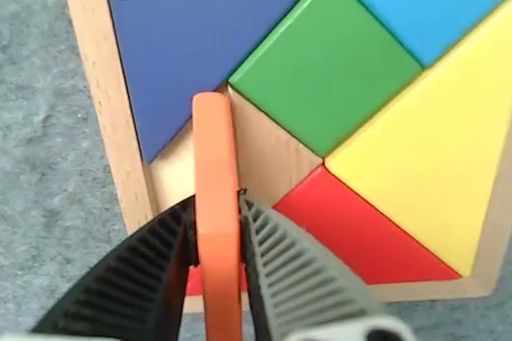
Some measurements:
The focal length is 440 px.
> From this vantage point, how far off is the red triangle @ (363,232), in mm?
136 millimetres
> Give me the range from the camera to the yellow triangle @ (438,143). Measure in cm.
12.0 centimetres
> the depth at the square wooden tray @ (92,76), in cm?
11.4 centimetres
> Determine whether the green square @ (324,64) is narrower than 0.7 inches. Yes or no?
no
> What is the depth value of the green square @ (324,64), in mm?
110 millimetres
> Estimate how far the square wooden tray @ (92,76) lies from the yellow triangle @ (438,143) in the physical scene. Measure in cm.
9.4 centimetres
